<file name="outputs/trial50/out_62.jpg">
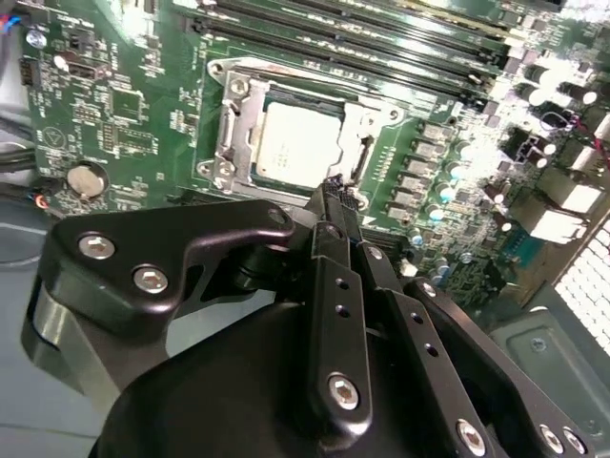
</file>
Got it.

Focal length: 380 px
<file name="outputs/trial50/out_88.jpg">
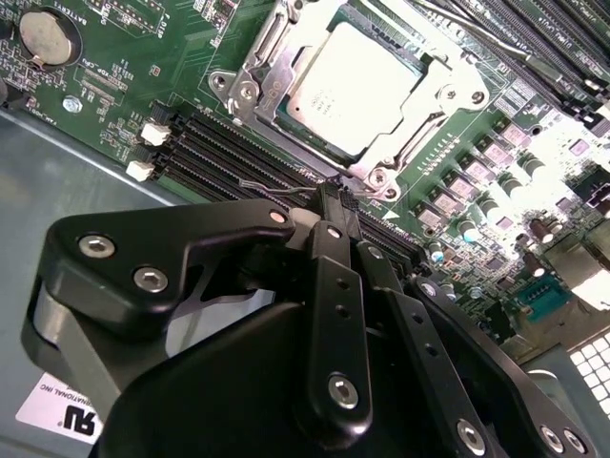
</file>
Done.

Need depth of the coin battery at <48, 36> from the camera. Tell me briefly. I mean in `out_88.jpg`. Depth: 149 mm.
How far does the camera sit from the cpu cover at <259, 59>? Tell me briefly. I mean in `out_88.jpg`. About 149 mm from the camera.
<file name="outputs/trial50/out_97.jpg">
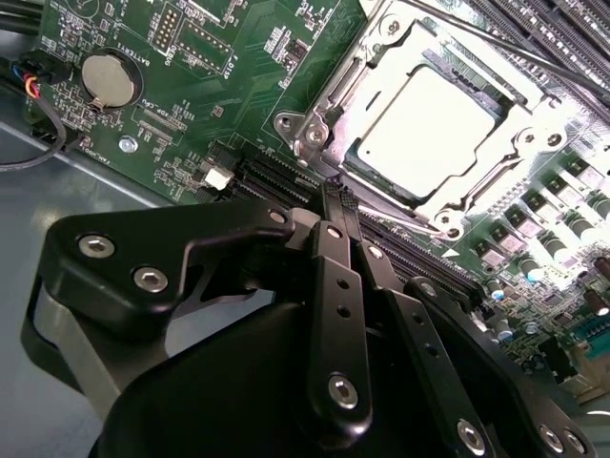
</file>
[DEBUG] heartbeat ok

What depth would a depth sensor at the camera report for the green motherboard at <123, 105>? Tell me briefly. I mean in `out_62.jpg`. 201 mm.
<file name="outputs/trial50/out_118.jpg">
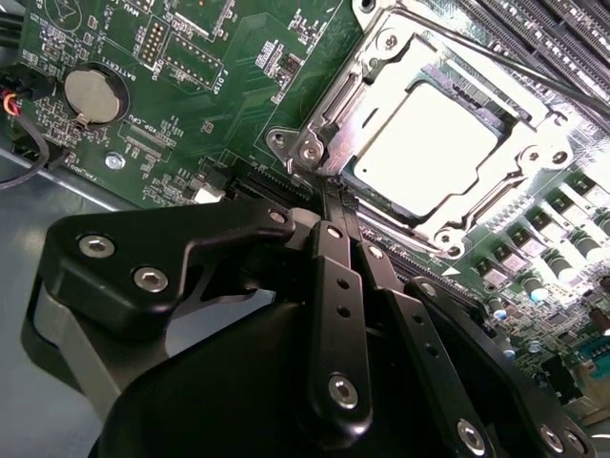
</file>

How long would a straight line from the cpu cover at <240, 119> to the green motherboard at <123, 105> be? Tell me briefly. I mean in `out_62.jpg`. About 64 mm.
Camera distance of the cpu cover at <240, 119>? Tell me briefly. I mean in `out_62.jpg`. It's about 196 mm away.
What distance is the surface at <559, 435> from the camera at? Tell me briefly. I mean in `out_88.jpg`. Approximately 79 mm.
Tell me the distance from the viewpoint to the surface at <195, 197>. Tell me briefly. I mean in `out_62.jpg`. Approximately 225 mm.
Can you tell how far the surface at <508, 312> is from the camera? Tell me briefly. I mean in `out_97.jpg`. 206 mm.
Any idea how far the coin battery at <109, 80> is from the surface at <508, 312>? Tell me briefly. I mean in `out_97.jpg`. Estimated: 223 mm.
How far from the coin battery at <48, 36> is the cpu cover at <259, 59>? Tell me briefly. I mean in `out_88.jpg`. I'd say 85 mm.
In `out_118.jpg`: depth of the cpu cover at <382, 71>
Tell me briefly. That's 125 mm.
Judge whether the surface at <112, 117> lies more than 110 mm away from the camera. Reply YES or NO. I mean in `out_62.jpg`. YES
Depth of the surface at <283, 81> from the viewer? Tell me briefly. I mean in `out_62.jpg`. Estimated at 189 mm.
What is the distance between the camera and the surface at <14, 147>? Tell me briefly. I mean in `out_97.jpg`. Roughly 153 mm.
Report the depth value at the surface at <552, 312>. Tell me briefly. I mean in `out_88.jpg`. The camera is 204 mm from the surface at <552, 312>.
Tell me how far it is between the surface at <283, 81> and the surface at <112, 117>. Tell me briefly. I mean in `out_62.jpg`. The distance is about 96 mm.
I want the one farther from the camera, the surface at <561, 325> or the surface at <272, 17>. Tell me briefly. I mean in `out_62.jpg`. Probably the surface at <561, 325>.
